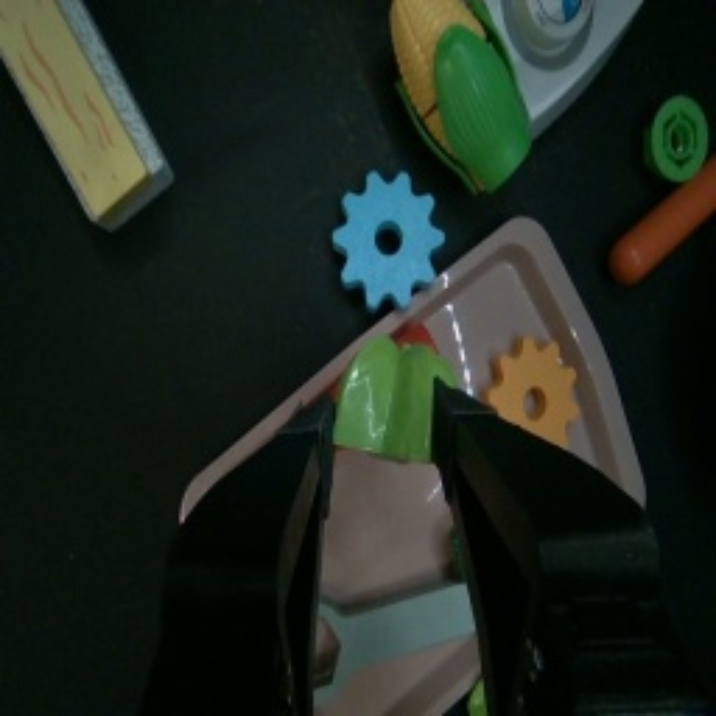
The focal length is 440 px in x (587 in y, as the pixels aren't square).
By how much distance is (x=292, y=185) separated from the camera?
0.200m

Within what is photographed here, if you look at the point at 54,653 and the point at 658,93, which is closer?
the point at 54,653

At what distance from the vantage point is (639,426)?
225 millimetres

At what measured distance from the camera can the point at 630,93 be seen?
22.3 centimetres

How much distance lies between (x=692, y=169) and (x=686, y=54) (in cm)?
5.3

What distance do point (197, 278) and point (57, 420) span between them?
0.075m

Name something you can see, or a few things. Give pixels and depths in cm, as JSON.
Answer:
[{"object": "orange gear", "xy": [532, 384], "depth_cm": 20.6}, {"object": "tray", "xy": [387, 527], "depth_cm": 20.9}, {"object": "blue gear", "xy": [390, 239], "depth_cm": 20.4}]

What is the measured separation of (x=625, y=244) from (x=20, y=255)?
0.271 metres

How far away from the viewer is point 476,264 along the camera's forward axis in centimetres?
19.7

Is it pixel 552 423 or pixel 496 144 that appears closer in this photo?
pixel 496 144

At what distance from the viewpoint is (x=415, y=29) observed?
172 mm

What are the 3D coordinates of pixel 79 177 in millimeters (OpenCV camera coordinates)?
(-107, -51, 166)

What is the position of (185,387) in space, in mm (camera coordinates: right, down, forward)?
(-78, 11, 195)

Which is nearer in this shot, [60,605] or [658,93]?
[60,605]

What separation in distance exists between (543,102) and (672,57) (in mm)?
96

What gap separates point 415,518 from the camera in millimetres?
210

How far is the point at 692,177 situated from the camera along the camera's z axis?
212 mm

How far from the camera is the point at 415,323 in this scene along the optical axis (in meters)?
0.202
